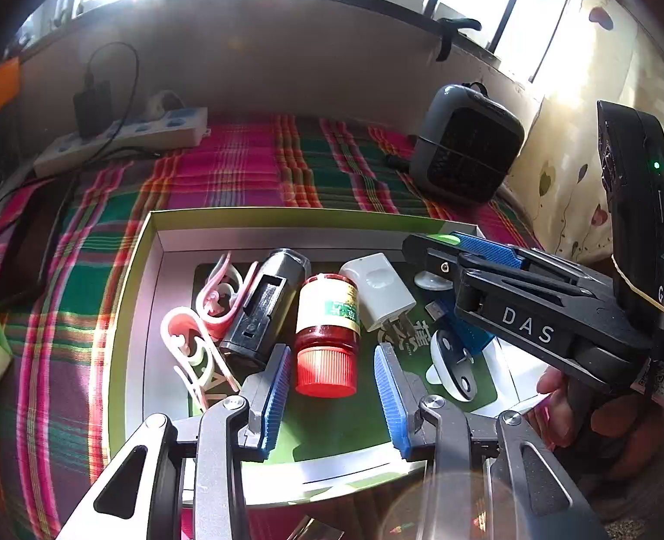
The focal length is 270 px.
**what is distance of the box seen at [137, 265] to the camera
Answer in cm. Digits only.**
11.0

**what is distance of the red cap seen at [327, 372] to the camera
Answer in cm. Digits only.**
10.4

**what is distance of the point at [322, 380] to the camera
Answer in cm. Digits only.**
10.1

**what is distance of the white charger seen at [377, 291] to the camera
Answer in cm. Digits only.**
14.8

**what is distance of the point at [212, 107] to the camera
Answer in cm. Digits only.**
30.0

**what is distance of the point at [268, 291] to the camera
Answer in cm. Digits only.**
12.9

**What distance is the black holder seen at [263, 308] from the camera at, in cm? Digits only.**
12.3

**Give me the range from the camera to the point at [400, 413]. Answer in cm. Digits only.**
7.4

